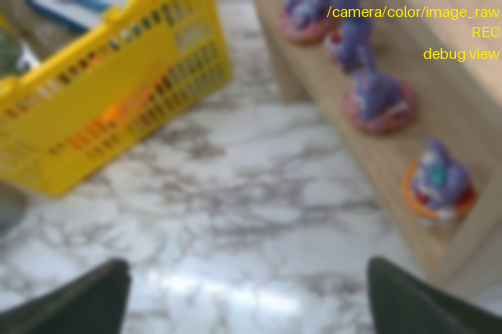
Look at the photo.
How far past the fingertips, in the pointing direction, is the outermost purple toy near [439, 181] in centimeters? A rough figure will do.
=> Roughly 11cm
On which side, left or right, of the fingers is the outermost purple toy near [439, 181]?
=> Right
